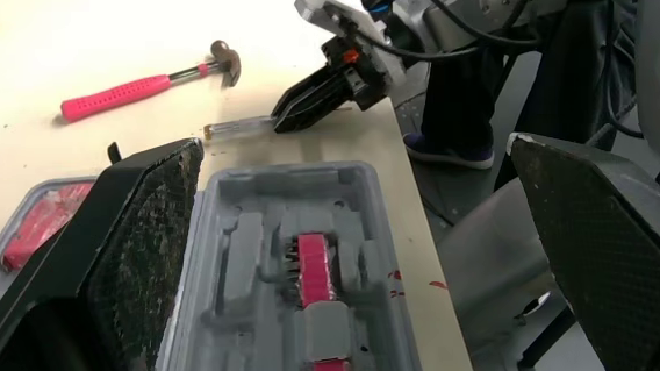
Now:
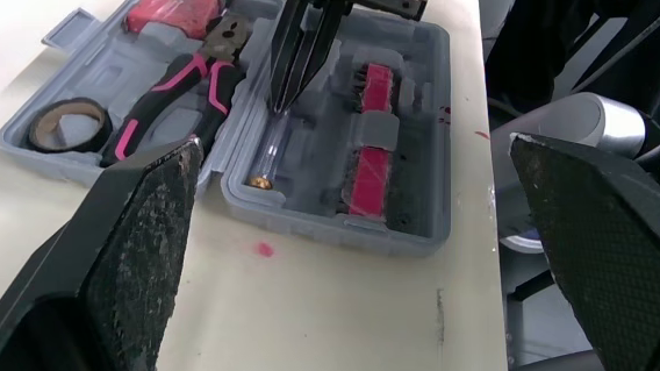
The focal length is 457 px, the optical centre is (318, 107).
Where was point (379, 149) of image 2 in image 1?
[333, 360]
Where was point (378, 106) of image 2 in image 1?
[320, 295]
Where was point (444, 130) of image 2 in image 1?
[400, 306]
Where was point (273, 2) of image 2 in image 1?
hidden
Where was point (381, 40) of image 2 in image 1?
[305, 193]
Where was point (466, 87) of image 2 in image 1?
[408, 224]
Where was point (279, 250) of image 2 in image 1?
out of view
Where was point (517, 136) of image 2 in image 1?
on the gripper
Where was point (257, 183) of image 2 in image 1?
out of view
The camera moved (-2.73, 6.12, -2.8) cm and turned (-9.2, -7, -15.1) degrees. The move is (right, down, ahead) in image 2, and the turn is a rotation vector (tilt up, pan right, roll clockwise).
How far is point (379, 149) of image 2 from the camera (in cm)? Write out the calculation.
In image 1: (333, 360)
Lens distortion: small
Corrected for the turn = (333, 360) rotated by (9.2, 7, 15.1) degrees = (333, 275)
Disparity in y = 275 - 149 = 126 px
Pixels from centre = 275 - 107 = 168 px
Depth = (focal length × move down - pixels from centre × move ahead) / disparity = (457 × 6.12 - 168 × (-2.8)) / 126 = (2796.84 - (-470.4)) / 126 = 3267.24 / 126 = 25.9 cm
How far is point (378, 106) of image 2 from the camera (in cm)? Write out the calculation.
In image 1: (320, 295)
Lens distortion: small
Corrected for the turn = (320, 295) rotated by (9.2, 7, 15.1) degrees = (337, 216)
Disparity in y = 216 - 106 = 110 px
Pixels from centre = 216 - 107 = 109 px
Depth = (focal length × move down - pixels from centre × move ahead) / disparity = (457 × 6.12 - 109 × (-2.8)) / 110 = (2796.84 - (-305.2)) / 110 = 3102.04 / 110 = 28.2 cm
